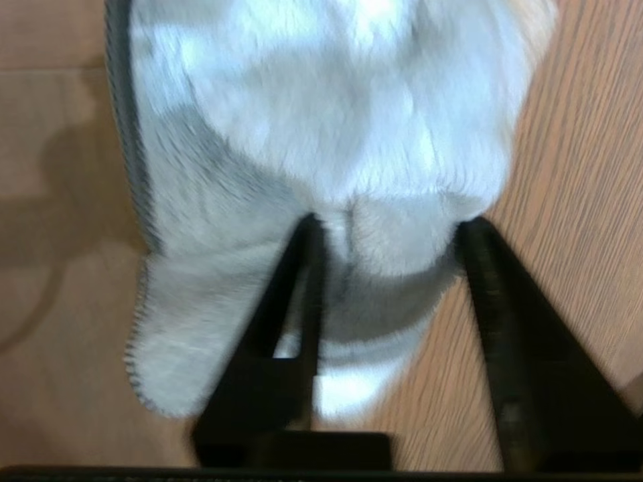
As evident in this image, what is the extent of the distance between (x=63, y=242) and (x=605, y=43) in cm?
29.7

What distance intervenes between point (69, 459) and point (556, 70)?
36.6cm

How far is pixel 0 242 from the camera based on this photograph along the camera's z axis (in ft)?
0.661

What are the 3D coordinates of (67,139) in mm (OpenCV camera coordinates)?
(-105, -42, 187)

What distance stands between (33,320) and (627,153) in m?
0.355

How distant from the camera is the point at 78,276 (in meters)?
0.219

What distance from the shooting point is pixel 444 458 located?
0.412 metres

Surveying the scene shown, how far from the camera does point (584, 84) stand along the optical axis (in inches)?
9.10

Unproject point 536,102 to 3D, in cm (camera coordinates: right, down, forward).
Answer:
(11.9, -7.8, 22.9)

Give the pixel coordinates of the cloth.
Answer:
(333, 134)

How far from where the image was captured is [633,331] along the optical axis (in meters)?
0.354

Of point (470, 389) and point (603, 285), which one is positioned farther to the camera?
point (470, 389)

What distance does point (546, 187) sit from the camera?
0.848 feet

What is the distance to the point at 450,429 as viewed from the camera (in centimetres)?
38.7

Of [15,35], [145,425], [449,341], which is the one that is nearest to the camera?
[15,35]

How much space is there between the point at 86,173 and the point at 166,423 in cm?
17.2

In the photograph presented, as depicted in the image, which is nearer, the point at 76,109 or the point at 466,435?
the point at 76,109

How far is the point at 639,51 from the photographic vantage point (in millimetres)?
228
